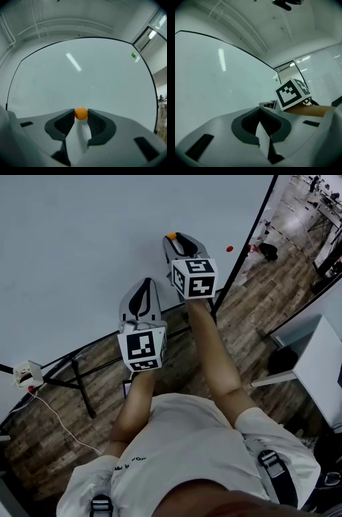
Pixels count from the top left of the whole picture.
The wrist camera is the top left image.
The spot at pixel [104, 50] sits 0.194 m from the camera.
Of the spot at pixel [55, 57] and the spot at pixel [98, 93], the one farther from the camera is the spot at pixel [55, 57].
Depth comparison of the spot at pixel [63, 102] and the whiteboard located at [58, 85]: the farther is the whiteboard located at [58, 85].
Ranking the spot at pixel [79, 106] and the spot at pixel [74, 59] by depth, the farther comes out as the spot at pixel [74, 59].
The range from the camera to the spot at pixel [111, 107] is 0.115 m.
